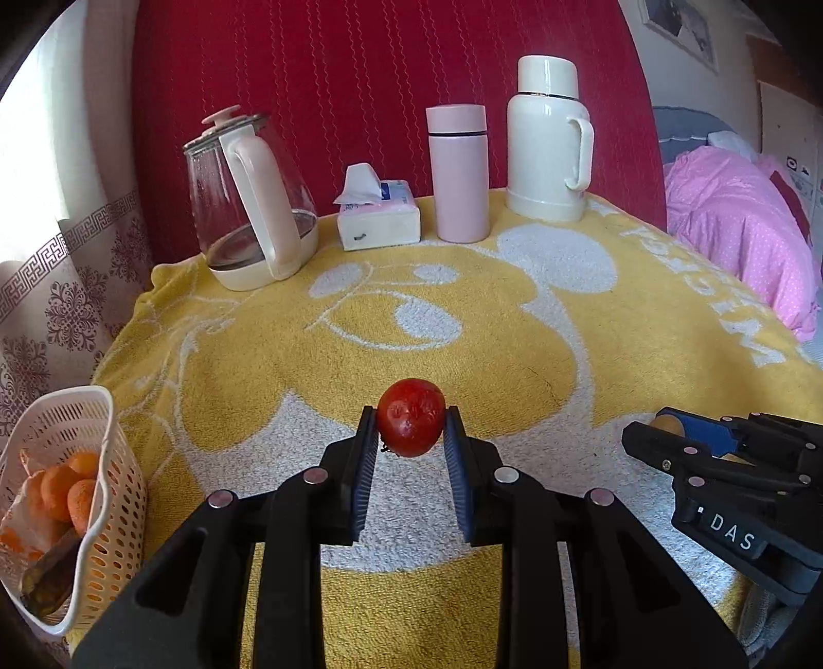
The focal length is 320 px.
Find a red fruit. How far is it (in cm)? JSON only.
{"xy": [412, 418], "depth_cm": 10.9}
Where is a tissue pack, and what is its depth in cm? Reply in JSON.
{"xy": [378, 216], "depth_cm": 33.5}
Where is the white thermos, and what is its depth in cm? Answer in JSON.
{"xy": [547, 139], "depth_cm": 32.6}
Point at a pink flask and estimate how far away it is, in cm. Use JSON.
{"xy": [459, 175], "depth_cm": 30.3}
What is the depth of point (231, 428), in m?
0.181
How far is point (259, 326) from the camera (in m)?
0.261
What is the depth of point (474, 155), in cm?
28.9
